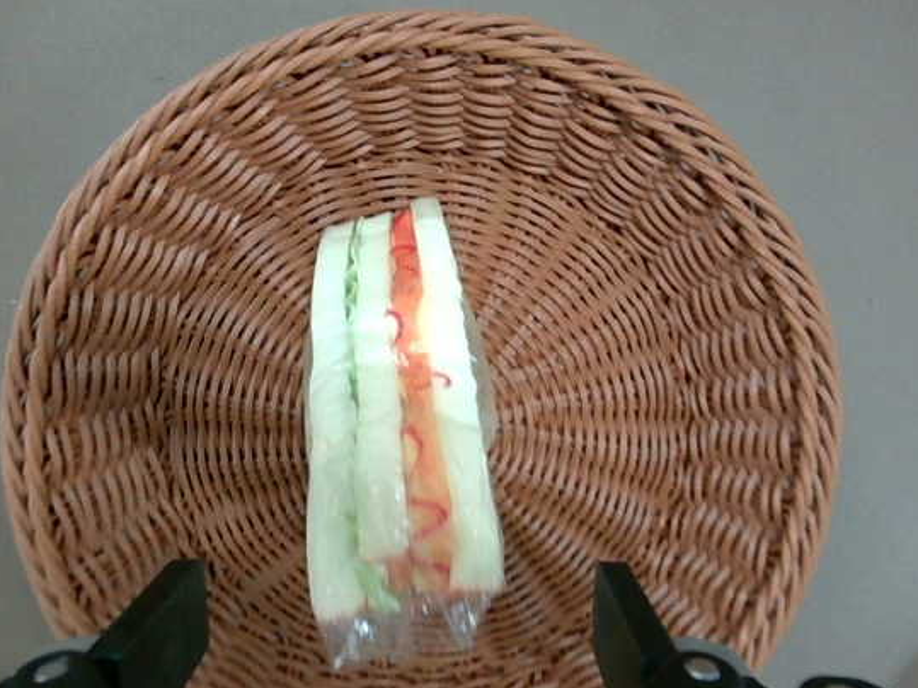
Forward distance along the approach axis, fingertips to the basket at (162,285)? About 102 mm
how should u move the fingers to reach the sandwich at (402,421) (side, height, depth) 2 mm left; 33 mm up; 24 mm forward
How far apart sideways are the gripper tips and the basket at (162,285), and in what direction? 99 mm left
Gripper-frame vertical error to the basket at (162,285)? 66 mm up
